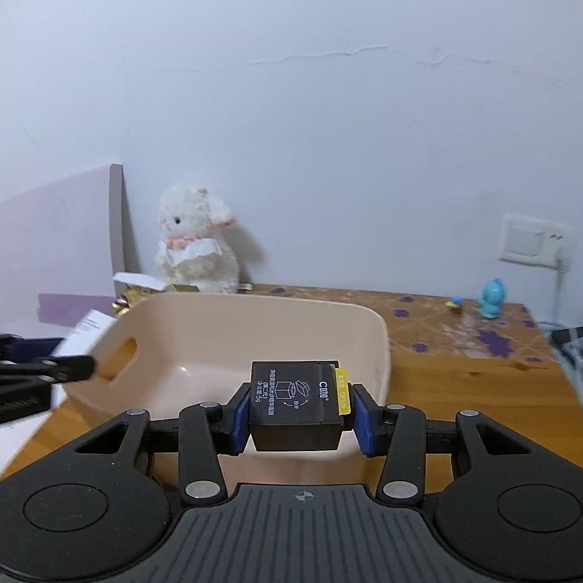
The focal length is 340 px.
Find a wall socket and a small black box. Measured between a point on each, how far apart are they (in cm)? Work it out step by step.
Wall socket: pixel (528, 241), depth ≈ 51.3 cm
Small black box: pixel (294, 397), depth ≈ 12.2 cm
Difference across the image ≈ 45.2 cm
Depth difference = 51.3 − 12.2 = 39.1 cm
Straight-line distance = √(difference across the image² + depth difference²) = √(45.2² + 39.1²) = 59.8 cm
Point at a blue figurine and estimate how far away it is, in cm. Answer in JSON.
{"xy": [493, 292], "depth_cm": 50.4}
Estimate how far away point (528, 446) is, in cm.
6.5
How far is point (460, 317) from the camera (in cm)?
53.7
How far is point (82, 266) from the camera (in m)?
0.642
